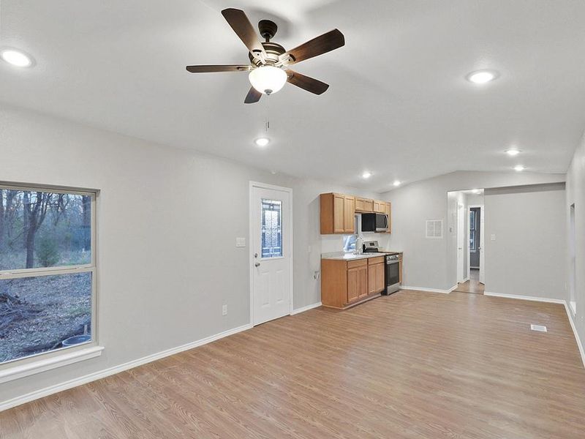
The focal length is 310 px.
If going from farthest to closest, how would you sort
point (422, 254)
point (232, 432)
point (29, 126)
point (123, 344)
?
point (422, 254) → point (123, 344) → point (29, 126) → point (232, 432)

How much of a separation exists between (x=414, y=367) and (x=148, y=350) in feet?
9.23

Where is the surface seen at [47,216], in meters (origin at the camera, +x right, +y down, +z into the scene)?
(-2.23, -0.02, 2.86)

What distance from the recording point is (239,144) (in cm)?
383

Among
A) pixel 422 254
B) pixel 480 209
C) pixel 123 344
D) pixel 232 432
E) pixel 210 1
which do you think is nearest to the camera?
pixel 210 1

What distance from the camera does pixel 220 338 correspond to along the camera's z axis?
412cm

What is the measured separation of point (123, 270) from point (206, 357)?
1.31m

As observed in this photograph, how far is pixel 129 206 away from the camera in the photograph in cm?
327

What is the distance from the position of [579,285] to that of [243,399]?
13.6 ft

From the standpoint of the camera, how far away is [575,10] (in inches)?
64.0

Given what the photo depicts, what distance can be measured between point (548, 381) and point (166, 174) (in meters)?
4.38

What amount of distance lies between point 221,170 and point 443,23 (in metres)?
3.07

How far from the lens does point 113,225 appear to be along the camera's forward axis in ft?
10.3

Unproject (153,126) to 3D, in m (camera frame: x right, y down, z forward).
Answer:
(-1.39, -0.92, 3.14)

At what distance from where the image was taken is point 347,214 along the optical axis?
6.13 m

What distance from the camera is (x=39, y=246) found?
280 centimetres

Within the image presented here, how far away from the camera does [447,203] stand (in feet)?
23.0

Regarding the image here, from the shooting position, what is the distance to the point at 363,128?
3637 millimetres

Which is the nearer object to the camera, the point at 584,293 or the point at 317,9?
the point at 317,9

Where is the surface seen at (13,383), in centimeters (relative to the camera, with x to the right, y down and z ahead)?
(-225, 132, 254)

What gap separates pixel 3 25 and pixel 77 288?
218 centimetres

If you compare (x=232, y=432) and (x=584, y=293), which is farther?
(x=584, y=293)

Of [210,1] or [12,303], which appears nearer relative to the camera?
[210,1]
